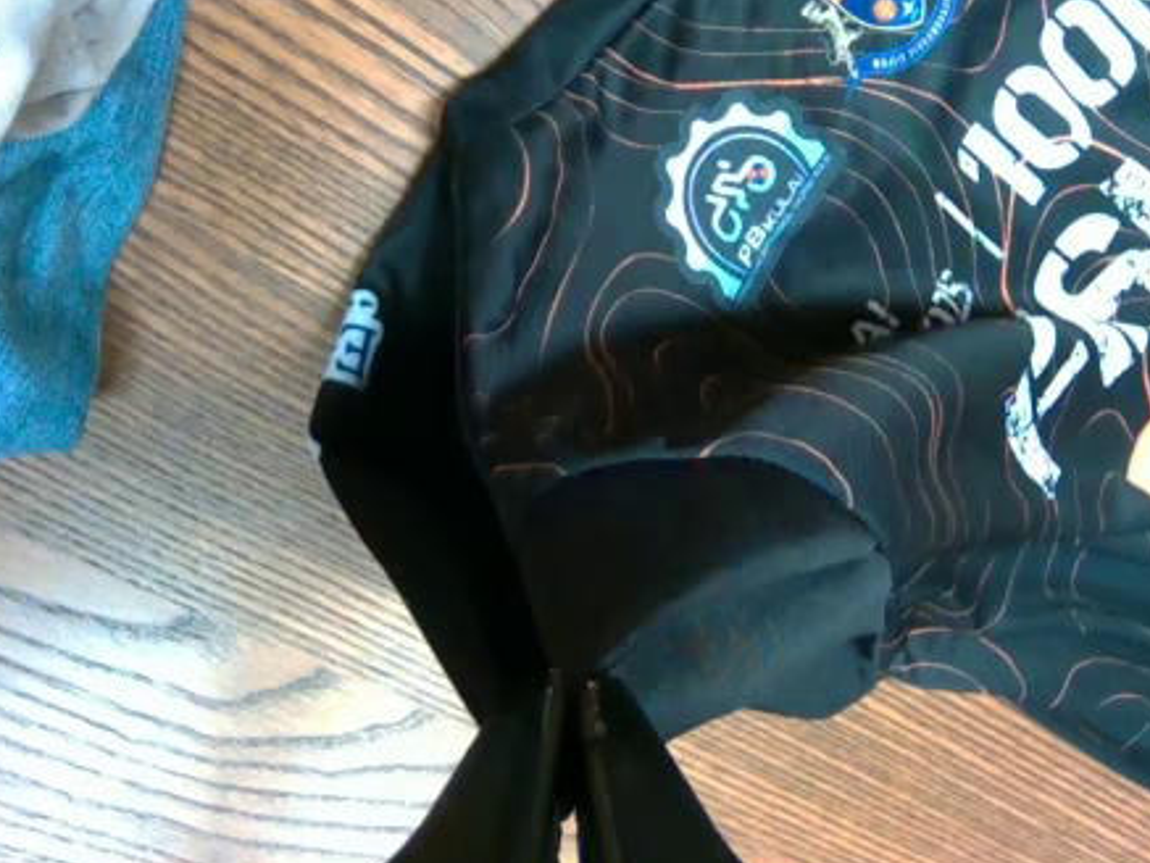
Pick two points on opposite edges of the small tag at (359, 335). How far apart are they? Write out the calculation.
Real size ~ 2.4 cm
Endpoints: (344, 383), (373, 295)
Size in the image = sqrt((373 - 344)**2 + (383 - 295)**2) = 93 px
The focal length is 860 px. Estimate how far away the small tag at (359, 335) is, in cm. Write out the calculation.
Depth = focal length * real size / size in the image = 860 * 2.4 / 93 = 22.2 cm
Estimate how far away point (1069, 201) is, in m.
0.26
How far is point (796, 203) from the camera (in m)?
0.23
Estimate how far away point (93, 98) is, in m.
0.17
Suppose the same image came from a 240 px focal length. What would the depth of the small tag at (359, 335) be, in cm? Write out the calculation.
Depth = focal length * real size / size in the image = 240 * 2.4 / 93 = 6.2 cm
